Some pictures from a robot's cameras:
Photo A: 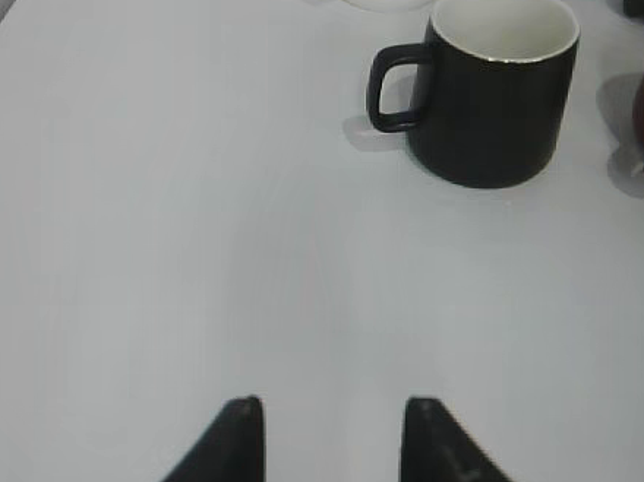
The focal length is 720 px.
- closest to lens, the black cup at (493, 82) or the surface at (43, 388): the surface at (43, 388)
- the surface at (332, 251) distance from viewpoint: 38.7 cm
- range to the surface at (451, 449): 9.7 cm
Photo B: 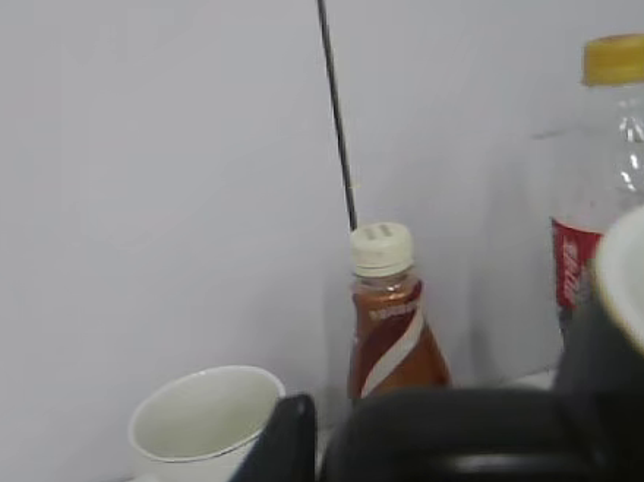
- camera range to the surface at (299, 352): 46.5 cm
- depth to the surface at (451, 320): 48.3 cm
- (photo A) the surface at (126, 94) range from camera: 48.4 cm
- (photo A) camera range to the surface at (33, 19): 54.7 cm
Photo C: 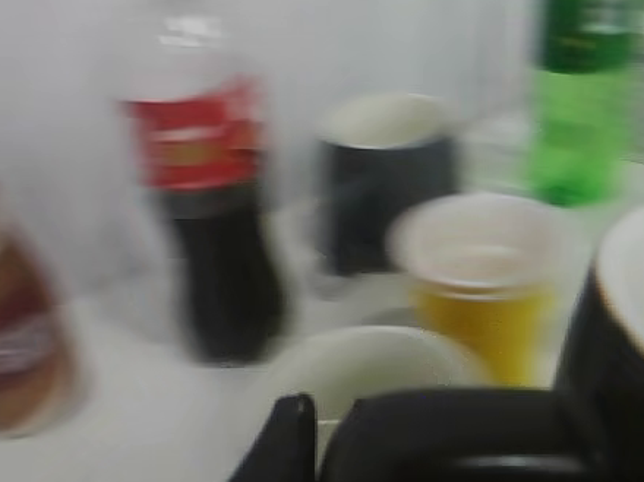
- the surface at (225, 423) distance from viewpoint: 35.2 cm
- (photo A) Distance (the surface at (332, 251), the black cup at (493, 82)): 12.2 cm
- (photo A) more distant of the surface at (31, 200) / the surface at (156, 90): the surface at (156, 90)
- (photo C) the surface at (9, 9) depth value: 39.2 cm
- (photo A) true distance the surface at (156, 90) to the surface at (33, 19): 13.5 cm
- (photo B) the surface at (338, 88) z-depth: 42.5 cm
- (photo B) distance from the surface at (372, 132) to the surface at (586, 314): 35.2 cm
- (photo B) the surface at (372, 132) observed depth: 43.6 cm
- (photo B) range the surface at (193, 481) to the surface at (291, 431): 25.2 cm
